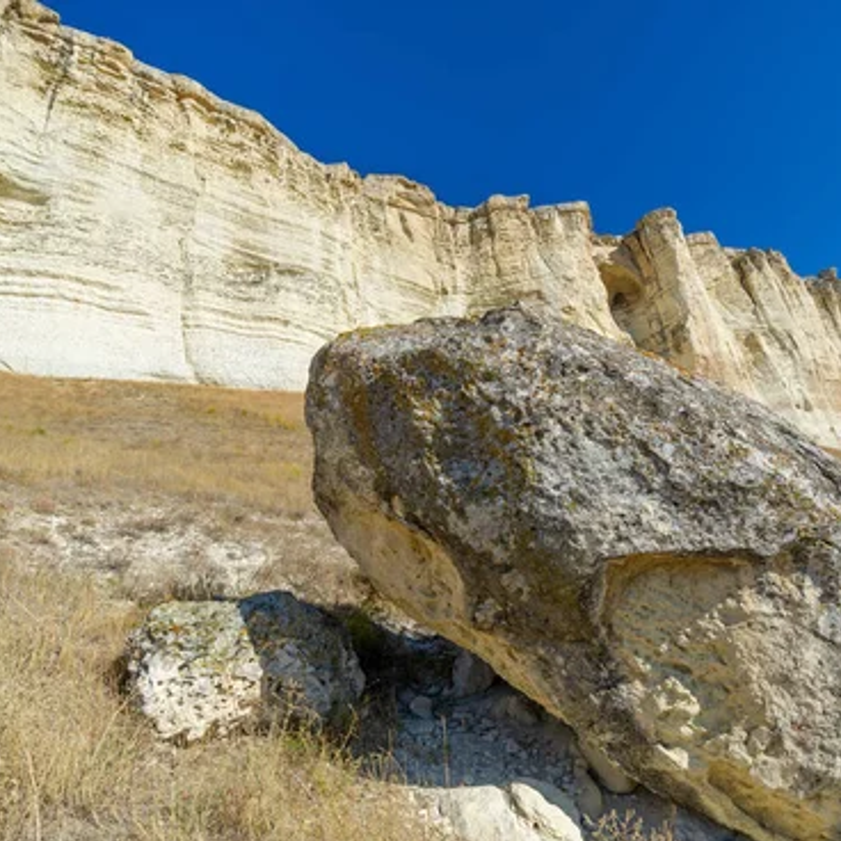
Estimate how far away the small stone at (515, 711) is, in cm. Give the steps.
Edge pixels: (493, 699), (537, 719)
True size: about 29.0 cm
Size in pixels = sqrt((537 - 493)^2 + (719 - 699)^2) = 48 px
Focal length: about 600 px
Distance = focal length * true size / size in pixels = 600 * 29.0 / 48 = 362.5 cm
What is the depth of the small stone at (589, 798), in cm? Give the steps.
Edge pixels: (588, 771), (591, 819)
True size: about 24.1 cm
Size in pixels = sqrt((591 - 588)^2 + (819 - 771)^2) = 48 px
Distance = focal length * true size / size in pixels = 600 * 24.1 / 48 = 301.2 cm
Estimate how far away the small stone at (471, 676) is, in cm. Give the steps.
Edge pixels: (465, 650), (465, 697)
True size: about 30.6 cm
Size in pixels = 697 - 650 = 47 px
Distance = focal length * true size / size in pixels = 600 * 30.6 / 47 = 390.6 cm
